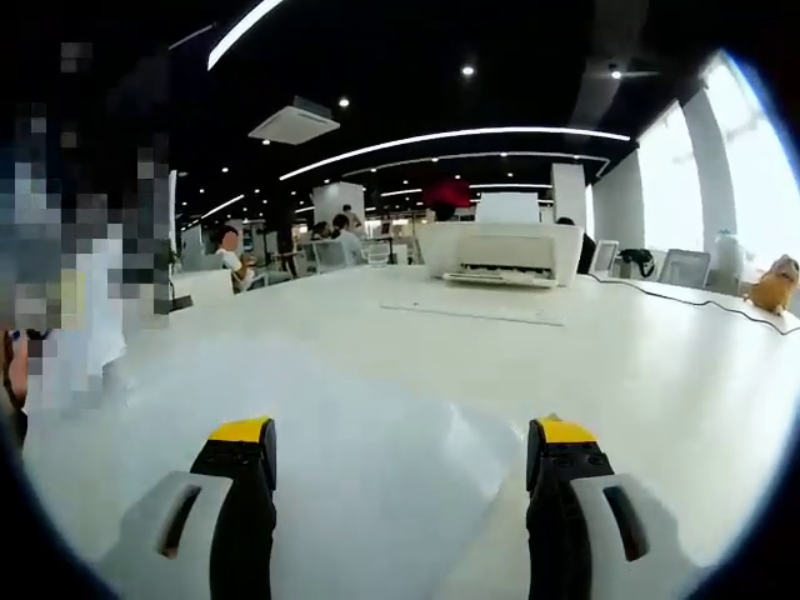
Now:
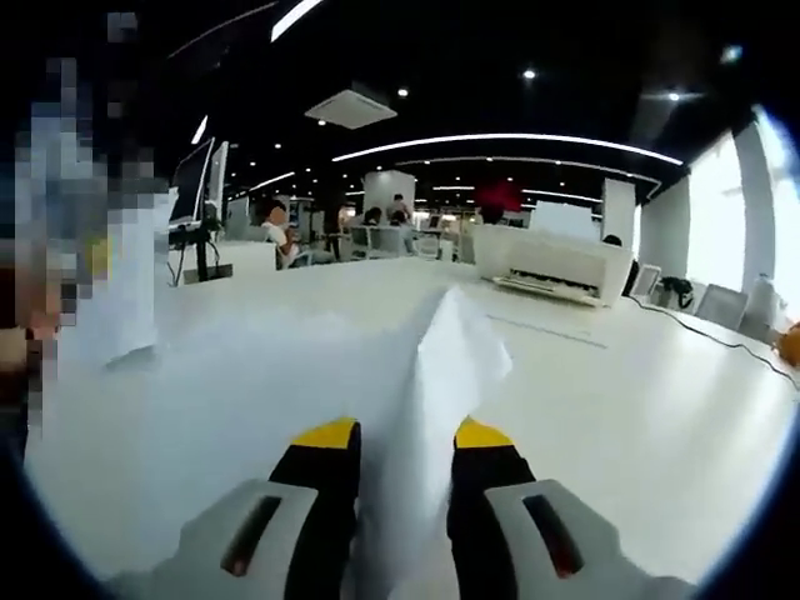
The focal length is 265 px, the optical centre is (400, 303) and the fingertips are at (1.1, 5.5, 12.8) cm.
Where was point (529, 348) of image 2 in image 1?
[485, 337]
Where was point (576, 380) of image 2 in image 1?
[534, 363]
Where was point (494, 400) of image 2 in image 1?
[445, 394]
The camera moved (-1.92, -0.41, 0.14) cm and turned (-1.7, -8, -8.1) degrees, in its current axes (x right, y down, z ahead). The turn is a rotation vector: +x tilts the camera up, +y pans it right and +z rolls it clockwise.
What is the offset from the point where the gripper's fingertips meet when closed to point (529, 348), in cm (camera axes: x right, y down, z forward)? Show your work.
Match in image 1: (485, 337)
Lens distortion: too large to triangulate
Depth by eye ≈ 26.7 cm
Right of the camera ≈ 14.3 cm
Down from the camera ≈ 4.9 cm
From the fingertips = (right, down, depth) - fingertips = (14.3, 4.9, 26.7) - (1.1, 5.5, 12.8) = (13.2, -0.6, 13.9) cm
Would closing now pinch that exact spot? no
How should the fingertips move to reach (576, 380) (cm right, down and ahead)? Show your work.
Match in image 1: (534, 363)
Lens distortion: too large to triangulate
Depth by eye ≈ 19.6 cm
Right of the camera ≈ 16.2 cm
Down from the camera ≈ 7.1 cm
From the fingertips = (right, down, depth) - fingertips = (16.2, 7.1, 19.6) - (1.1, 5.5, 12.8) = (15.1, 1.6, 6.8) cm
Would closing now pinch that exact spot? no
